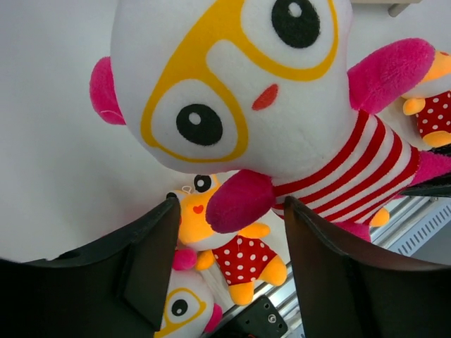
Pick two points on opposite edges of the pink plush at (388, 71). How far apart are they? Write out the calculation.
Real span ≈ 2.3 cm
Opposite edges: (374, 52), (404, 92)
Span in the image = sqrt((404 - 374)^2 + (92 - 52)^2) = 50 px
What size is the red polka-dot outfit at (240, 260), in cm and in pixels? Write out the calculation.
Real span ≈ 7.9 cm
Opposite edges: (222, 271), (267, 245)
Span in the image = sqrt((267 - 222)^2 + (271 - 245)^2) = 52 px
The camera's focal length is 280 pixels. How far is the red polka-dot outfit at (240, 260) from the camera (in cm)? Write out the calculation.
Depth = focal length * real span / span in the image = 280 * 7.9 / 52 = 42.5 cm
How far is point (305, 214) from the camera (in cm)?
11.3
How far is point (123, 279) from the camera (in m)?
0.072
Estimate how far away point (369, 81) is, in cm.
12.6
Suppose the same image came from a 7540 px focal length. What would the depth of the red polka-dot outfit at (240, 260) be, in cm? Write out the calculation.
Depth = focal length * real span / span in the image = 7540 * 7.9 / 52 = 1145.5 cm
